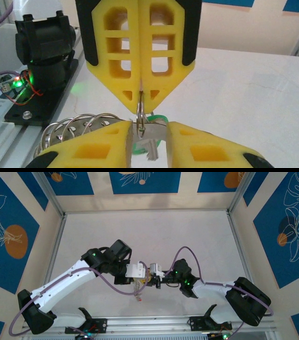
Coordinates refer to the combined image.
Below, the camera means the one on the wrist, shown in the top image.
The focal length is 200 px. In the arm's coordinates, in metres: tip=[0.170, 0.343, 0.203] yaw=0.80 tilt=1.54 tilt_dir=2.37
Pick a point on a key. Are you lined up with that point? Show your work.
Key: pixel (149, 145)
Spot straight below the gripper: (147, 141)
Offset right in the image ~ 0.002 m
Offset up in the image ~ 0.008 m
Image right, in the arm's axes = (cos(yaw), sin(yaw)) = (cos(0.80), sin(0.80)) = (0.697, 0.717)
Image up, in the arm's axes = (-sin(yaw), cos(yaw)) = (-0.717, 0.697)
Move = offset right * image right + offset up * image up = 0.002 * (0.697, 0.717) + 0.008 * (-0.717, 0.697) = (-0.004, 0.007) m
Target = tip + move = (0.170, 0.343) + (-0.004, 0.007) = (0.166, 0.350) m
Length of the move = sqrt((-0.004)**2 + 0.007**2) = 0.008 m
Lined up (within 0.02 m)? 0.008 < 0.02, so yes
